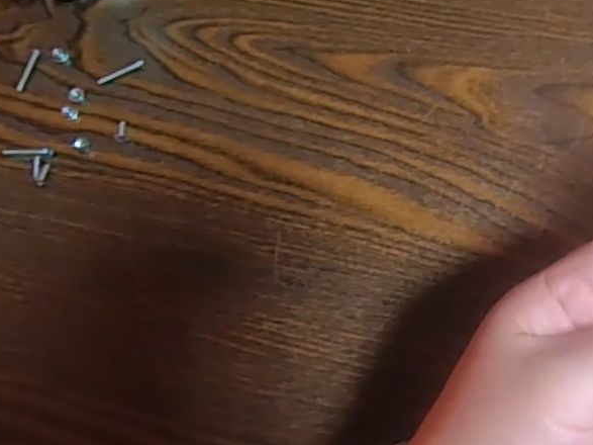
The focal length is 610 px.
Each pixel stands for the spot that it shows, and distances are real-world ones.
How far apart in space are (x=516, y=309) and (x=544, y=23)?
0.207 metres

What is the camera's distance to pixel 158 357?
312mm

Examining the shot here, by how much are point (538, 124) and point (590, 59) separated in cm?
5.0

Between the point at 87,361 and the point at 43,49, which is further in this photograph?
the point at 43,49

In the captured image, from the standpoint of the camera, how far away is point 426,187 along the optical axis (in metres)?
0.308

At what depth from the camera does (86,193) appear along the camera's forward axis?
347 millimetres

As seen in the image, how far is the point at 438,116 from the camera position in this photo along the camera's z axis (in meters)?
0.319

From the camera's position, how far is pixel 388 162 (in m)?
0.317

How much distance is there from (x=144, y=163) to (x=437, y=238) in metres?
0.160

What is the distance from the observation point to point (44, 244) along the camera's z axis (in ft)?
1.109

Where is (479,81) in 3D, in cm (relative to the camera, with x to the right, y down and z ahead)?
(10.0, -7.7, 32.1)

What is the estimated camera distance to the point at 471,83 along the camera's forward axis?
32.1 centimetres

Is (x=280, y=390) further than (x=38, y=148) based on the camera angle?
No

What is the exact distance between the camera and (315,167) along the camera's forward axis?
324 millimetres

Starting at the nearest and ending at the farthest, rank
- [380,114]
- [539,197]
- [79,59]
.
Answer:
1. [539,197]
2. [380,114]
3. [79,59]

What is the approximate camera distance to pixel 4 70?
1.236ft

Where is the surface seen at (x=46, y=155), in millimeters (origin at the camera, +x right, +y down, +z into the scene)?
(-129, -36, 356)

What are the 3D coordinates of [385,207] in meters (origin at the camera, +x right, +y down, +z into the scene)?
(0.046, -0.008, 0.310)

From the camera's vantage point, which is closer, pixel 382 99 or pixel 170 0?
pixel 382 99

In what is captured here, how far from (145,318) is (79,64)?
0.504ft

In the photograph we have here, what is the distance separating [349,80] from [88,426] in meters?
0.213

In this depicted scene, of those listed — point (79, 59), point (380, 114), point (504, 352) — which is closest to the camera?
point (504, 352)

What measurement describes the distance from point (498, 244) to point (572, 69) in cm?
10.9
